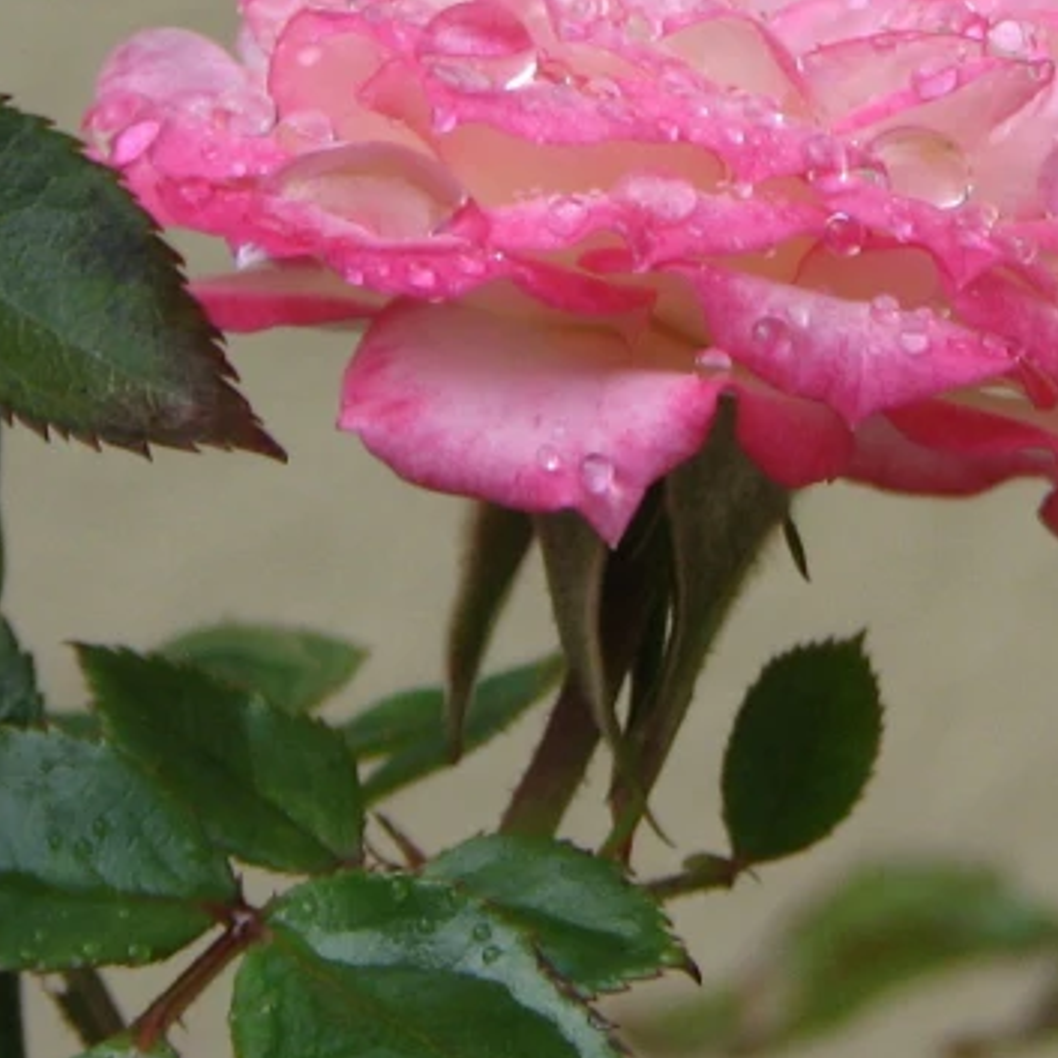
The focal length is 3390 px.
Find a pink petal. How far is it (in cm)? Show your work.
Pixel: (523, 409)
Opposite edges: (346, 379), (702, 439)
Apparent size = √((702 - 346)² + (439 - 379)²) = 361 px
Actual size ≈ 1.3 cm
Depth = focal length · actual size / apparent size = 3390 · 1.3 / 361 = 12.2 cm
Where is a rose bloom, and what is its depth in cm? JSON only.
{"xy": [717, 217], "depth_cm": 12.3}
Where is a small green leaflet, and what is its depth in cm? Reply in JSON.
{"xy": [7, 265], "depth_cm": 12.6}
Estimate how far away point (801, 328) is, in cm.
12.2
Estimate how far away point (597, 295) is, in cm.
12.6
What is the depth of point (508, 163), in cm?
13.2
